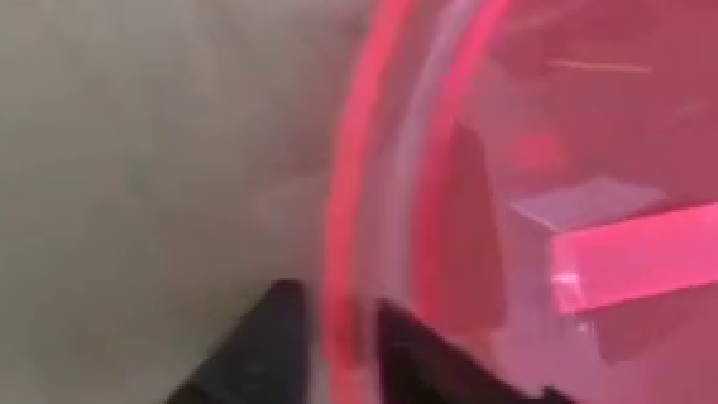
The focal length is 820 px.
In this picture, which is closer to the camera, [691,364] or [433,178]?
[433,178]

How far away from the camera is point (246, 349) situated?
0.08m

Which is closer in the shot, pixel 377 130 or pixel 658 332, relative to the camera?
pixel 377 130

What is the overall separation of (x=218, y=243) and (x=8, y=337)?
0.03 metres

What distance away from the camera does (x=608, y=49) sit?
4.32 inches

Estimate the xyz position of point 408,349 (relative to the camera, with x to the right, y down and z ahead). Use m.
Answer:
(0.005, 0.015, 0.088)

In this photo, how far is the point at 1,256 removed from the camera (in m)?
0.09

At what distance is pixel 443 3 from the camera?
0.10 meters

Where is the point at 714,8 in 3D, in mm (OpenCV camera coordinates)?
(46, -26, 114)

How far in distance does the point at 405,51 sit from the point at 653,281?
0.05 m

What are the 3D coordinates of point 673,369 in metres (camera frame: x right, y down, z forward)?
(0.044, 0.024, 0.125)

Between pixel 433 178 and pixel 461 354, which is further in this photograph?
pixel 433 178

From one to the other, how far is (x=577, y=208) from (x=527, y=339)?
0.02 metres

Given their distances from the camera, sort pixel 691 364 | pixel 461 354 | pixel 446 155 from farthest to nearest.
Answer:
pixel 691 364 → pixel 446 155 → pixel 461 354

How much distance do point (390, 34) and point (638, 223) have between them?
44 mm

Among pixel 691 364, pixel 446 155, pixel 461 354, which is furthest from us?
pixel 691 364

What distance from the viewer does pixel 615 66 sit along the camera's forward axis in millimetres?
111

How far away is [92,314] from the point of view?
9.5cm

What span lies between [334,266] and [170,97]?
29 mm

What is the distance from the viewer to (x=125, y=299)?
96 mm

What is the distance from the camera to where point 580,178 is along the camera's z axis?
0.370ft

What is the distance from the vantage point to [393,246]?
106 millimetres
